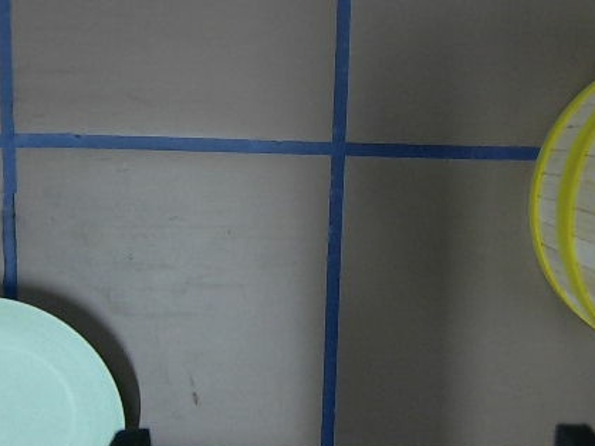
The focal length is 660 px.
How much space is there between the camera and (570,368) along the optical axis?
512 millimetres

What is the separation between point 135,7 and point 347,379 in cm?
32.1

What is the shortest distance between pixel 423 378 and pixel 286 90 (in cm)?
24.5

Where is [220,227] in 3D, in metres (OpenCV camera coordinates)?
(-0.058, 0.004, 0.495)

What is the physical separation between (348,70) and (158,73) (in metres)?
0.14

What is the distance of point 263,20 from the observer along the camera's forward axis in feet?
1.55

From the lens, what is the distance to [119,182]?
1.606 feet

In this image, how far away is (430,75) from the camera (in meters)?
0.48

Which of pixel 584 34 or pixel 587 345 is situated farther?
pixel 587 345

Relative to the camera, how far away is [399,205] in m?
0.49

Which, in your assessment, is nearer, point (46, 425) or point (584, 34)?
point (584, 34)

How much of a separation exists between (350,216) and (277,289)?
3.07 inches

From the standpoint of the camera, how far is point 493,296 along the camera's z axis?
50.3 cm

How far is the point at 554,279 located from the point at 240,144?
0.822 feet

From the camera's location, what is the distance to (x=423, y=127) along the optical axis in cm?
48.5

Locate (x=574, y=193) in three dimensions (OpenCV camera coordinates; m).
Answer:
(0.175, -0.019, 0.415)

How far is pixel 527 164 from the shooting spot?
19.26 inches

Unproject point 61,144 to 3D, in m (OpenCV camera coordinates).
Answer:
(-0.174, -0.058, 0.485)

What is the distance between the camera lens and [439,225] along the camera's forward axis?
495mm

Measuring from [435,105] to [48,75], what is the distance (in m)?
0.28

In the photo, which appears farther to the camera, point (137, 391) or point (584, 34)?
point (137, 391)
